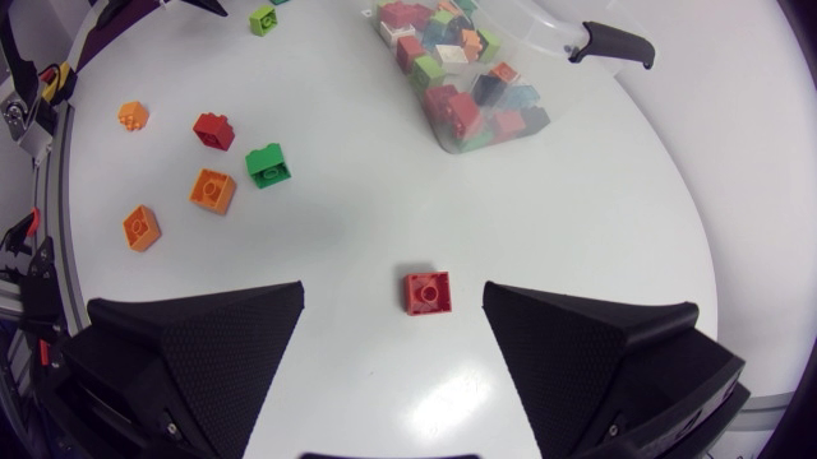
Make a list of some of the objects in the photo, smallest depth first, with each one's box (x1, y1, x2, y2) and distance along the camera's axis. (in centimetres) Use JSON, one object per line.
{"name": "green toy brick", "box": [477, 29, 502, 62], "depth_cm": 13.7}
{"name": "orange toy brick", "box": [490, 61, 518, 84], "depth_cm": 14.7}
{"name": "clear plastic container", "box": [371, 0, 651, 153], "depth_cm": 16.3}
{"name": "white toy brick", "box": [433, 45, 468, 74], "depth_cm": 18.9}
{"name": "red toy brick", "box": [411, 4, 434, 32], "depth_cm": 19.8}
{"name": "orange toy brick", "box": [189, 168, 236, 215], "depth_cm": 21.2}
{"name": "green toy brick", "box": [245, 143, 291, 189], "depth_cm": 21.4}
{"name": "red toy brick", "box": [446, 93, 484, 140], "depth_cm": 21.5}
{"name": "red toy brick", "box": [193, 112, 235, 150], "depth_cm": 21.7}
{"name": "red toy brick", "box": [405, 272, 452, 316], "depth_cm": 22.6}
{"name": "red toy brick", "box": [490, 111, 526, 144], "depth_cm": 23.8}
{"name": "green toy brick", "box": [408, 55, 446, 93], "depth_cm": 24.3}
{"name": "red toy brick", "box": [424, 84, 458, 122], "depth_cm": 24.5}
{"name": "red toy brick", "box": [379, 1, 415, 29], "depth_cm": 24.6}
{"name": "green toy brick", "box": [456, 127, 494, 153], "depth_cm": 24.9}
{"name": "red toy brick", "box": [396, 36, 425, 74], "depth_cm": 26.0}
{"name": "green toy brick", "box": [249, 5, 277, 37], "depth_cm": 28.4}
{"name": "white toy brick", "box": [379, 22, 416, 47], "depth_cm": 29.0}

